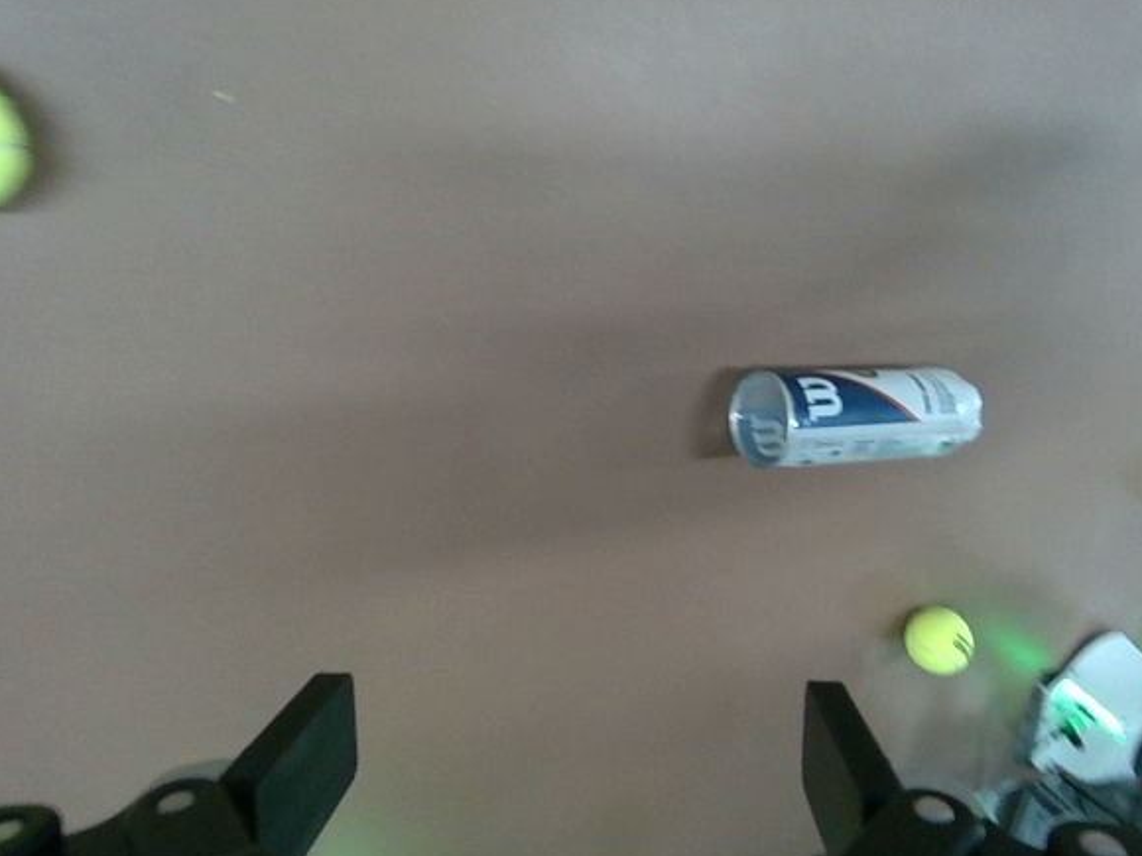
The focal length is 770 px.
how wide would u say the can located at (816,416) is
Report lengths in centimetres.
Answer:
7.3 centimetres
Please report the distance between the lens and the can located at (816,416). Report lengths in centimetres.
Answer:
56.5 centimetres
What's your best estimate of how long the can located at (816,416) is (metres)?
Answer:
0.215 metres
